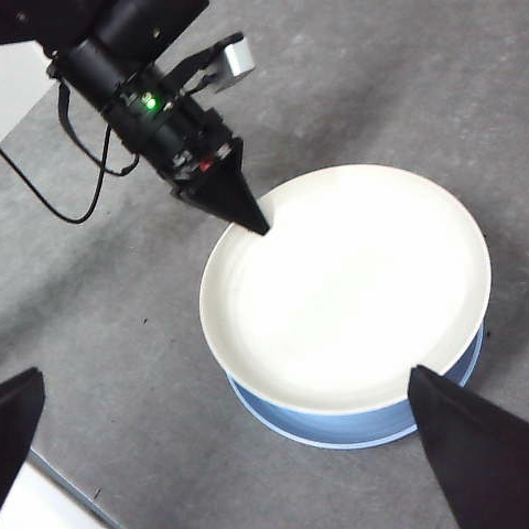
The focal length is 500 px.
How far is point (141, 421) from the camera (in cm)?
43.2
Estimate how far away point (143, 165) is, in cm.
63.1
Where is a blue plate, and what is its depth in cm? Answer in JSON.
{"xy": [369, 429], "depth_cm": 34.5}
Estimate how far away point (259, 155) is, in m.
0.56
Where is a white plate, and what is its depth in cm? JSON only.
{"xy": [365, 285], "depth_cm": 37.6}
